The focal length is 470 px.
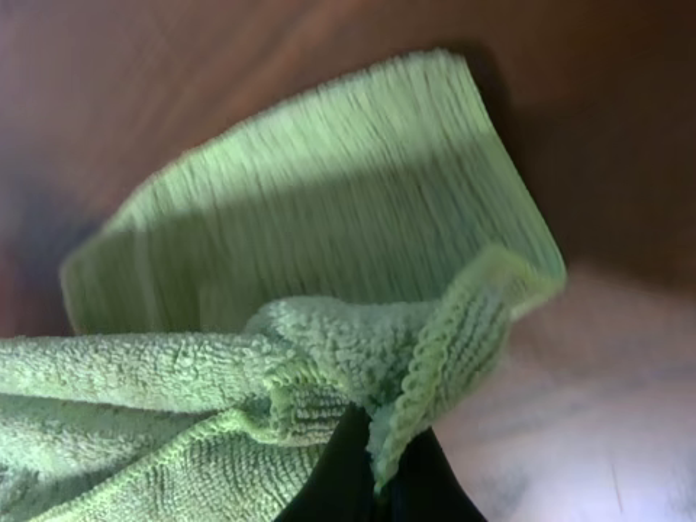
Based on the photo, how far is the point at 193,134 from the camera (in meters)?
0.246

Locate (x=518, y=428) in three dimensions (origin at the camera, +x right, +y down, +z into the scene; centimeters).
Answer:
(5.8, 5.7, 15.6)

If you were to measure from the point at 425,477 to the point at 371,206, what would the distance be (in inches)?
4.77

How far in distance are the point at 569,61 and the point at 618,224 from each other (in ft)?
0.174

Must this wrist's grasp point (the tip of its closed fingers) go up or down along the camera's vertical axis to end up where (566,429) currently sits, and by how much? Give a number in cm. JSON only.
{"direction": "down", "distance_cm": 2.0}

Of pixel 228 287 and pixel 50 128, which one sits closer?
pixel 228 287

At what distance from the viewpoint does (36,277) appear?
0.349 meters

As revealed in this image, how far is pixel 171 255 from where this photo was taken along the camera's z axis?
0.236 meters

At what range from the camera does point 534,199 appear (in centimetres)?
15.0

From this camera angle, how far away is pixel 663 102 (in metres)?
0.128

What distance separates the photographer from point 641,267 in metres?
0.133

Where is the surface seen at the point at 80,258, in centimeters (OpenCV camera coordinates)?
(-15.2, -0.1, 27.9)

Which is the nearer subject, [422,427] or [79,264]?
[422,427]

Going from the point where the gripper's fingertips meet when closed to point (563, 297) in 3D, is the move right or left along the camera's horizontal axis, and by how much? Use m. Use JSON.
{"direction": "right", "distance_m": 0.062}

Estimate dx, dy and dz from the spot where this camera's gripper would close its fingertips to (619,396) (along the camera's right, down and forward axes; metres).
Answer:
(0.076, 0.007, 0.043)

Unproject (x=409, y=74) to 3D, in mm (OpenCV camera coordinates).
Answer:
(22, -67, 167)

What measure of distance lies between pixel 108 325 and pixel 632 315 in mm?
246

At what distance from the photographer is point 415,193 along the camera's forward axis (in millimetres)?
165

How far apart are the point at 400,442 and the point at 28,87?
1.281 feet

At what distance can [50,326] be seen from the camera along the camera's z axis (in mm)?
341

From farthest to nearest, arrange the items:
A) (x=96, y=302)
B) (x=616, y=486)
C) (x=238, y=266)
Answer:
(x=96, y=302) > (x=238, y=266) > (x=616, y=486)

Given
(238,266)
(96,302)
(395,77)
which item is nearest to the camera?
(395,77)

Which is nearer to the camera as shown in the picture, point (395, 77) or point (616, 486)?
point (616, 486)

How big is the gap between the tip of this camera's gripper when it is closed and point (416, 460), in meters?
0.026

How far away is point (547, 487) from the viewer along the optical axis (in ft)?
0.495

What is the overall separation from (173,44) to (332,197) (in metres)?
0.141

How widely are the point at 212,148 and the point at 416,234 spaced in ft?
0.372
